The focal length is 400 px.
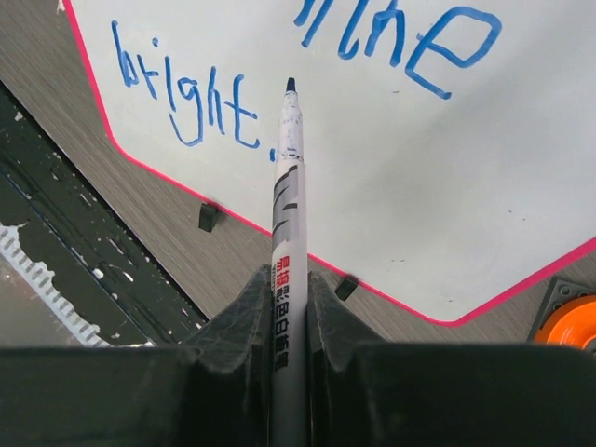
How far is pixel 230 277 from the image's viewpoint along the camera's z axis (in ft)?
1.327

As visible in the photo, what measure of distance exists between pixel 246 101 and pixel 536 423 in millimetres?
245

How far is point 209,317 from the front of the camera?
0.414 meters

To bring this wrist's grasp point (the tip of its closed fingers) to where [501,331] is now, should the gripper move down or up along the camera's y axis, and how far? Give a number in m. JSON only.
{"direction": "down", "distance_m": 0.082}

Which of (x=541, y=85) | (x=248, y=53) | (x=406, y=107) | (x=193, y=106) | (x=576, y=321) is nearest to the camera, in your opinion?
(x=541, y=85)

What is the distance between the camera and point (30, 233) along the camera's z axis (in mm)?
424

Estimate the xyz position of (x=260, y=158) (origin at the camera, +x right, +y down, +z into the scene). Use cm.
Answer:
(-2.7, -4.6, 28.8)

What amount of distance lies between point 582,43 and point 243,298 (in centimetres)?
15.2

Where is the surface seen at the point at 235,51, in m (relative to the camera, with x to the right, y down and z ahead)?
(-0.035, -0.096, 0.225)

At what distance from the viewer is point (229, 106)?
0.860 ft

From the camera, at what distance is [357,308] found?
1.274 ft

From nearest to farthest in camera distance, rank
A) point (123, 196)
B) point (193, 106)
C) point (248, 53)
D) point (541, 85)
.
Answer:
point (541, 85) < point (248, 53) < point (193, 106) < point (123, 196)

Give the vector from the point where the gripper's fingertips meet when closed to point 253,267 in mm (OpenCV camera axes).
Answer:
(-41, 24, 251)

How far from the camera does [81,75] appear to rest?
39.5 cm

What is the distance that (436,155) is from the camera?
0.214 m

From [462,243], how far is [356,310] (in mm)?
159

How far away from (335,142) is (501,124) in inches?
3.60

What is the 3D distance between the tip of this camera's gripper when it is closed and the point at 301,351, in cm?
5.2

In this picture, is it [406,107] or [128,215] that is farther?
[128,215]

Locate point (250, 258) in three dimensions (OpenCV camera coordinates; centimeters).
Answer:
(-4.7, 3.4, 39.9)

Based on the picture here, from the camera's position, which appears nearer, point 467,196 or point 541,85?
point 541,85

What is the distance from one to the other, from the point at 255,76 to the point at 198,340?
0.184 meters

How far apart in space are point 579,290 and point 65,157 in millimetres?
511

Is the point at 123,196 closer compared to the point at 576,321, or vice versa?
the point at 576,321

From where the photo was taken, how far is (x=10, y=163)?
41.8 centimetres

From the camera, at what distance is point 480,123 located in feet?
0.620

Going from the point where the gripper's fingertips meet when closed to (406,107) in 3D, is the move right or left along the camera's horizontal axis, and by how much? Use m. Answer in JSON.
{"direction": "right", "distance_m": 0.057}
